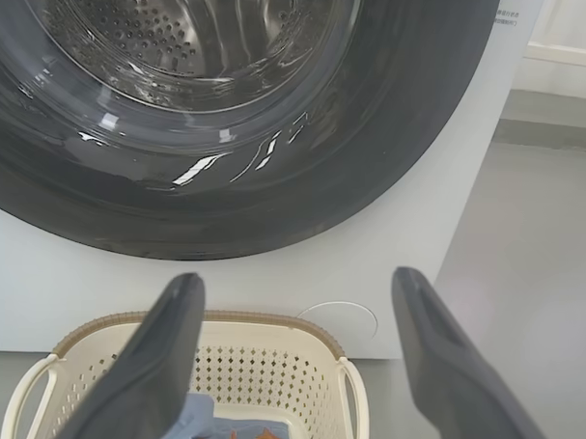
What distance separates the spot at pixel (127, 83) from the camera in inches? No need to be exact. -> 16 inches
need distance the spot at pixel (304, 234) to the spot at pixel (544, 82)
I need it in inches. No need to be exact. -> 48 inches
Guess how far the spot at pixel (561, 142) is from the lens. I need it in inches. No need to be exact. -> 48 inches
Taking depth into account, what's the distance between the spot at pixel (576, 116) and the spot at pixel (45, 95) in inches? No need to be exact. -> 50 inches
